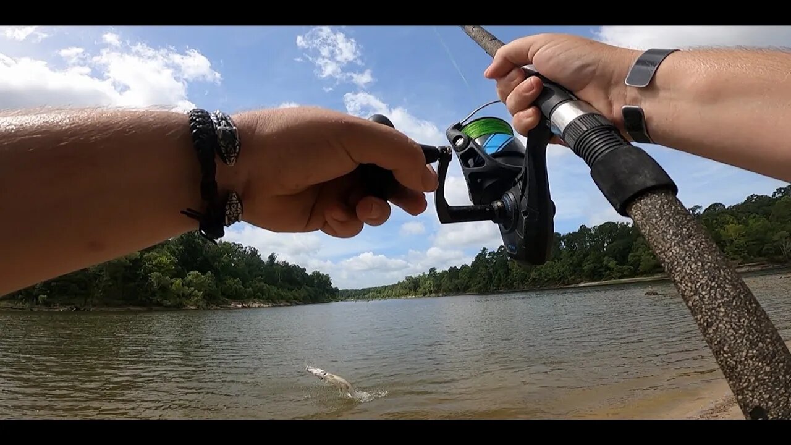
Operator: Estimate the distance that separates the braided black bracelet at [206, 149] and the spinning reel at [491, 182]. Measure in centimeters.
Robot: 19.1
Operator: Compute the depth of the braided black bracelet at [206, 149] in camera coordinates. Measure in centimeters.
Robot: 29.4
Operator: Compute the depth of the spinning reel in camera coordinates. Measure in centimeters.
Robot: 39.0
